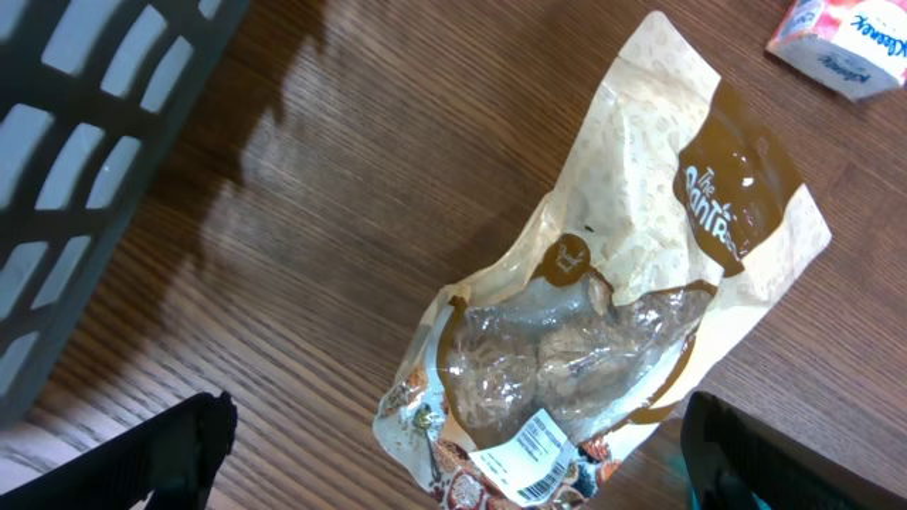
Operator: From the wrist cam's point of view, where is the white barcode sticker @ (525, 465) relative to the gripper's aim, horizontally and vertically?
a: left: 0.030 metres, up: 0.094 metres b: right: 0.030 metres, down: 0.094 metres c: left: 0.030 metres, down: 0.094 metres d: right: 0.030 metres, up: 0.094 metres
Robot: b
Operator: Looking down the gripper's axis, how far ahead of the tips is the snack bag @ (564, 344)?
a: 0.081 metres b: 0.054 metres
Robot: a
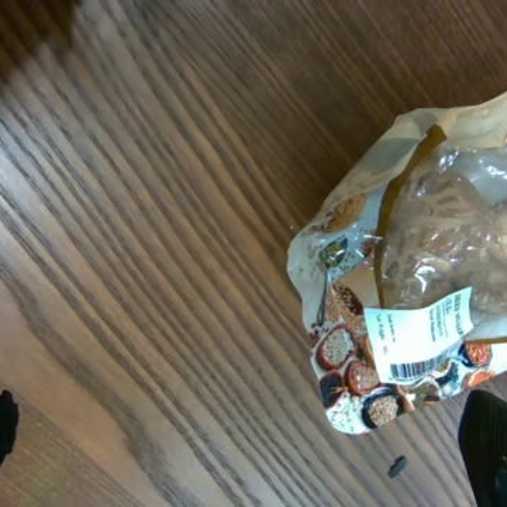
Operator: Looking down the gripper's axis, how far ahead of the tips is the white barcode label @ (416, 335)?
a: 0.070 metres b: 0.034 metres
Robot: a
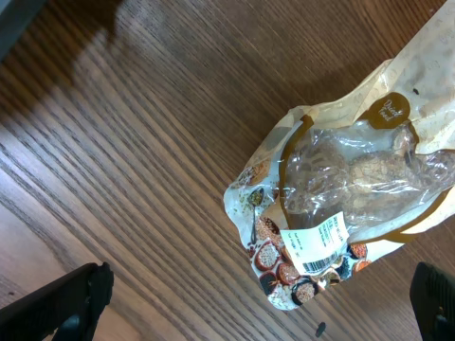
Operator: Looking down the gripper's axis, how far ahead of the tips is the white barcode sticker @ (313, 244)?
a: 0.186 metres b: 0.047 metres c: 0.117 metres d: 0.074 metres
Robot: d
